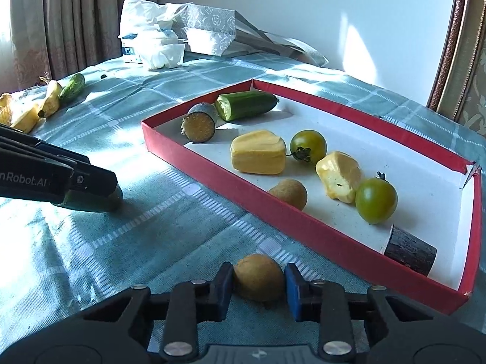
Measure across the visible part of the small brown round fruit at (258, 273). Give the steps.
Actual size ≈ 2.7 cm
Edges: (258, 253), (260, 303)
Size in the image = sqrt((260 - 258)^2 + (303 - 253)^2) = 50 px
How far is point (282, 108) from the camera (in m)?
0.351
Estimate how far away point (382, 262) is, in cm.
14.6
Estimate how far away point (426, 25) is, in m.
0.454
